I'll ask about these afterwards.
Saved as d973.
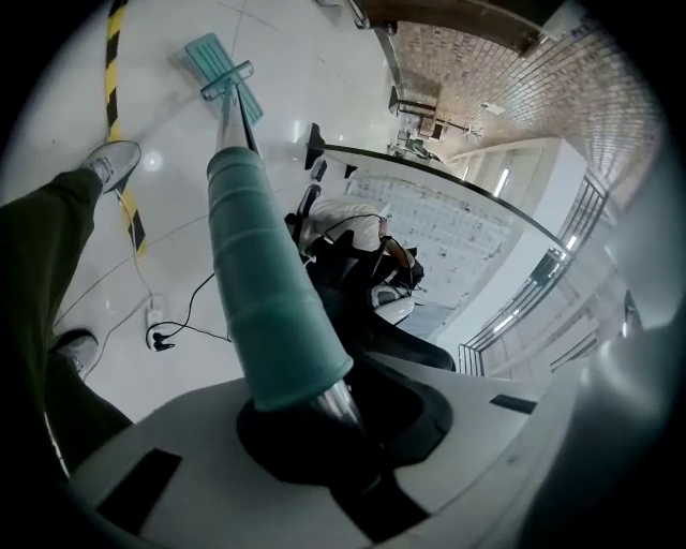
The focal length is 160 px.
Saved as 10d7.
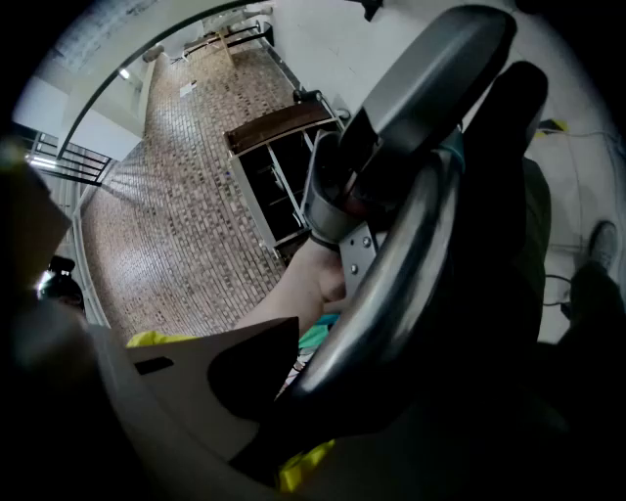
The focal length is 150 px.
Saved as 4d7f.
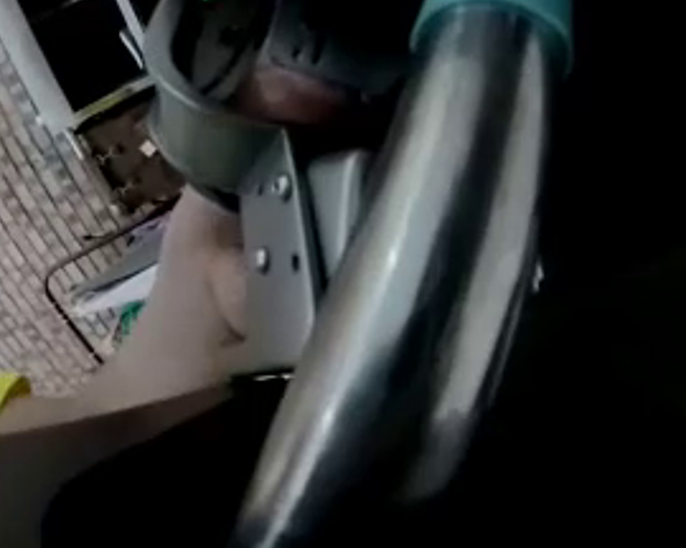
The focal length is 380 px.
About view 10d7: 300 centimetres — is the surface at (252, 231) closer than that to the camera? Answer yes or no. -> yes
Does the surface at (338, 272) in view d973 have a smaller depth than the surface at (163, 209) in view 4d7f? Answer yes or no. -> yes
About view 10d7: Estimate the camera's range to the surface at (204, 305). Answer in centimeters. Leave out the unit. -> 148.7
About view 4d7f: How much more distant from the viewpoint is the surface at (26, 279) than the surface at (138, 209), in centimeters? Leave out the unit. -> 34.3
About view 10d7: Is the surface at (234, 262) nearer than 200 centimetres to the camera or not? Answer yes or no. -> yes
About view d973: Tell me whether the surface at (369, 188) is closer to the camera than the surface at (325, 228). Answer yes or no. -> no
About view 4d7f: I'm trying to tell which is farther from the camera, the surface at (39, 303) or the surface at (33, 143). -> surface at (39, 303)
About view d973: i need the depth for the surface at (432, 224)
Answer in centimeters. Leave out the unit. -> 165.9
